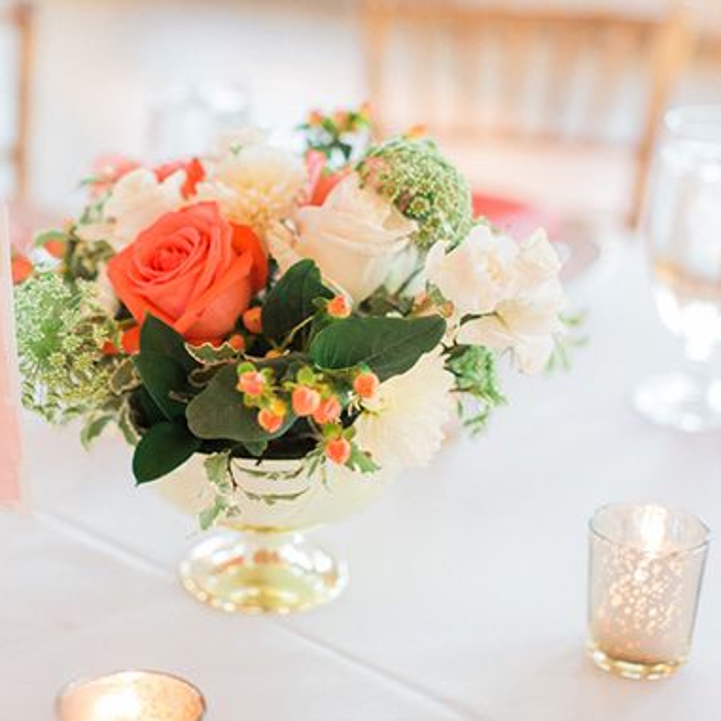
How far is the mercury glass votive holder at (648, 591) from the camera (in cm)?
88.4
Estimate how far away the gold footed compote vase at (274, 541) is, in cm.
95.7
